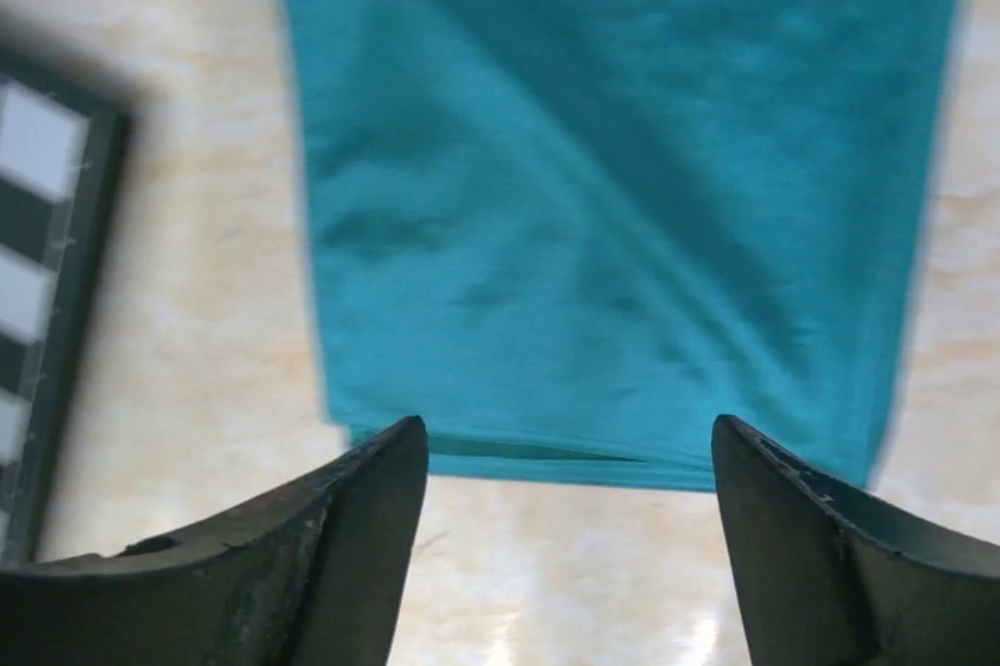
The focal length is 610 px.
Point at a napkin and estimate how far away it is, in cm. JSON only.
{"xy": [609, 240], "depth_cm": 24.5}
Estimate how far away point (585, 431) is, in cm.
27.0
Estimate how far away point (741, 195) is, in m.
0.234
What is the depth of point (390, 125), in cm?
24.6
